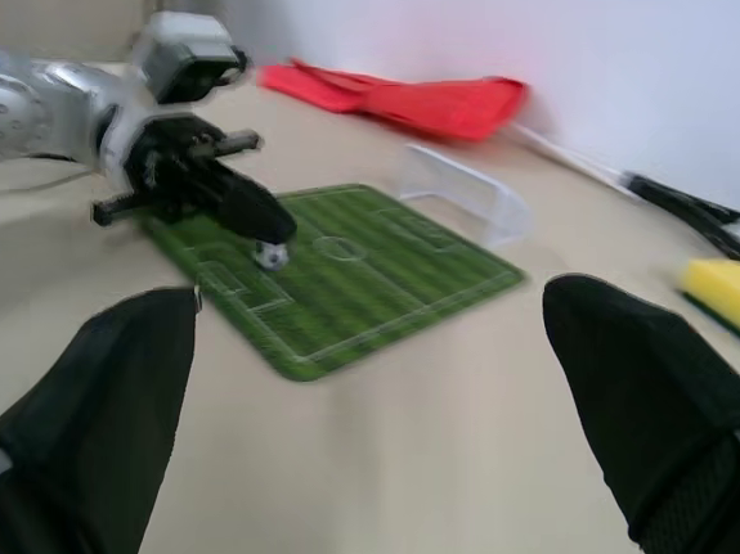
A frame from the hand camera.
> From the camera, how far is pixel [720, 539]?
6.3 centimeters
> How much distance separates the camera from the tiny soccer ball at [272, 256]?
32.1 centimeters
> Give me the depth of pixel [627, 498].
7.8 centimeters
